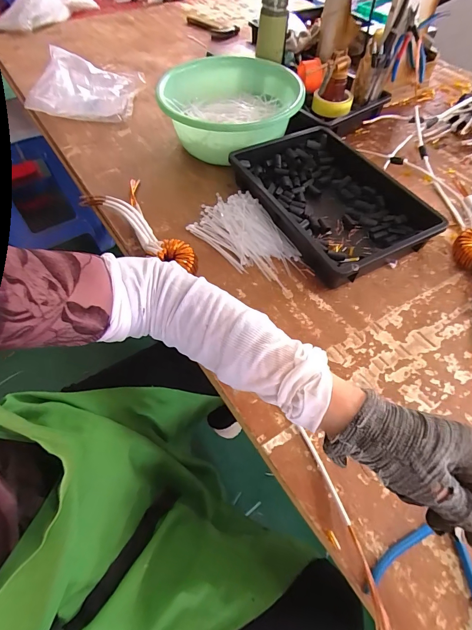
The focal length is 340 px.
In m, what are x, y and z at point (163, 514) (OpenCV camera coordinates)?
(-0.111, 0.308, 0.517)

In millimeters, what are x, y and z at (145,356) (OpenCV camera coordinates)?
(-169, 77, 625)

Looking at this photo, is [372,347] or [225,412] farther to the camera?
[225,412]

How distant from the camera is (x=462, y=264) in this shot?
1.938 feet

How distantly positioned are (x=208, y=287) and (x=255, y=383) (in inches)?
3.92

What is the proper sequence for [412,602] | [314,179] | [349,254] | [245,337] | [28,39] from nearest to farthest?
[245,337], [412,602], [349,254], [314,179], [28,39]

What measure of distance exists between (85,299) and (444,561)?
453mm

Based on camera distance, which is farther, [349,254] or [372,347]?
[349,254]

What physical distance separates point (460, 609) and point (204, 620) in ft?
0.974

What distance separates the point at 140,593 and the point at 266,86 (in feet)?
3.205

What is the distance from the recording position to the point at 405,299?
561mm

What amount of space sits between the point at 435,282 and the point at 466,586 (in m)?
0.424

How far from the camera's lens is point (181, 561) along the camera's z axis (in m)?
0.466

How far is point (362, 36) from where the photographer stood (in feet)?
3.342

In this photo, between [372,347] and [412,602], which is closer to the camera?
[412,602]

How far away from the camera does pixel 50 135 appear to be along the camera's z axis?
81.4 cm

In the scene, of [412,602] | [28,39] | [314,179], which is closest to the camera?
[412,602]

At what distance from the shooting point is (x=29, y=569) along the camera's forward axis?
27.4 centimetres

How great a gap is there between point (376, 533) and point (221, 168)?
2.313 feet

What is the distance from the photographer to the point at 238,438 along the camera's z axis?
1.088 m

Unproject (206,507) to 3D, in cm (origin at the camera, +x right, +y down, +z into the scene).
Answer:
(-5.6, 37.2, 64.9)

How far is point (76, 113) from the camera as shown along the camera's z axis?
83.8 cm

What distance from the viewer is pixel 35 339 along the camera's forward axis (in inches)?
10.19
